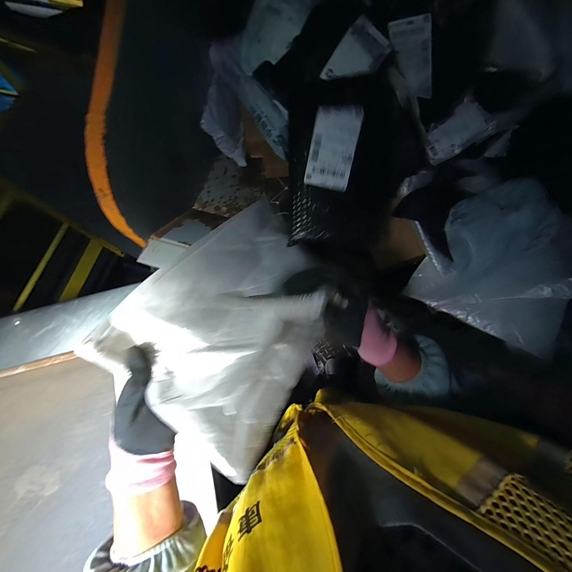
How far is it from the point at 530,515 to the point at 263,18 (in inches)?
31.78

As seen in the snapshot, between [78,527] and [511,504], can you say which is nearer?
[511,504]

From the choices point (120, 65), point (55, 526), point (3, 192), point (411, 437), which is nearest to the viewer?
point (411, 437)

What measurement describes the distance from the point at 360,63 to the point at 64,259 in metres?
1.528

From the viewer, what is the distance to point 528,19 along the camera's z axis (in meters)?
0.393

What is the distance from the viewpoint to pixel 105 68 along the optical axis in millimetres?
397

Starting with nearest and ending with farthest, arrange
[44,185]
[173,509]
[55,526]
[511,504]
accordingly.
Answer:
[511,504]
[173,509]
[55,526]
[44,185]

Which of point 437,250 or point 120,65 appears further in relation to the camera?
point 120,65

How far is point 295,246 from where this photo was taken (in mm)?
474

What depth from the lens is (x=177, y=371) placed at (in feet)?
0.969

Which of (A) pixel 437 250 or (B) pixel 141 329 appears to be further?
(A) pixel 437 250

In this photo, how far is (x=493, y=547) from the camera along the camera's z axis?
0.149 m

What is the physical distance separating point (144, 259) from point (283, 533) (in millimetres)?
542

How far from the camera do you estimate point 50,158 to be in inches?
47.55

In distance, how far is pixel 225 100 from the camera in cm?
66.3

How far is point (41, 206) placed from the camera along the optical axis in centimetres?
112.8

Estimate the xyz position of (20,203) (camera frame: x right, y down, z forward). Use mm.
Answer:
(-1130, -352, 1053)

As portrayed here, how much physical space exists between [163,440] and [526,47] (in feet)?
2.597

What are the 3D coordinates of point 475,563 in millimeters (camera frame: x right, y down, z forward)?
(111, 163, 145)

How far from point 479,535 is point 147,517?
29.2cm

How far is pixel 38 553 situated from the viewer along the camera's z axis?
1.402 ft

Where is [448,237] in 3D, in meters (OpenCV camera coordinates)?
(0.296, -0.089, 0.450)

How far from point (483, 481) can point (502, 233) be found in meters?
0.360
